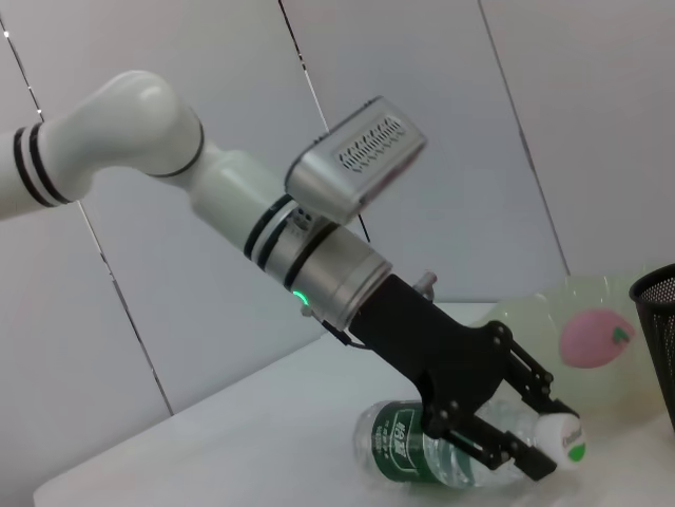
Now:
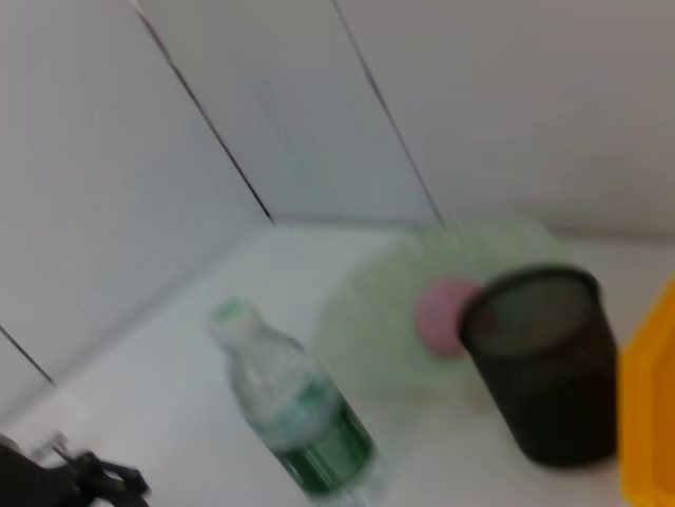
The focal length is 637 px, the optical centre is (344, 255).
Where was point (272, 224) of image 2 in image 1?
hidden
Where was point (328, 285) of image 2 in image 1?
hidden
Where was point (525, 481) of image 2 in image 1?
out of view
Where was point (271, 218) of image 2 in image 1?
hidden
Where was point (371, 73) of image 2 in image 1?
[542, 162]
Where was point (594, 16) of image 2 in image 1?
out of view
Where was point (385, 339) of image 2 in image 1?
hidden
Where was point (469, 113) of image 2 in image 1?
[636, 197]
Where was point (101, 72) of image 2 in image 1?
[291, 160]
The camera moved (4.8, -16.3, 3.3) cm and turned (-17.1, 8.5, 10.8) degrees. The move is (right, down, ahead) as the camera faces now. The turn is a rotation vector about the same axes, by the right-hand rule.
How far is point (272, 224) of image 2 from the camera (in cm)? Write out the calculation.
Same point in image 1: hidden, so can't triangulate
Depth by eye ≈ 97.5 cm
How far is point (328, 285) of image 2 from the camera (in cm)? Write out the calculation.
Same point in image 1: hidden, so can't triangulate
Depth by eye ≈ 71.3 cm
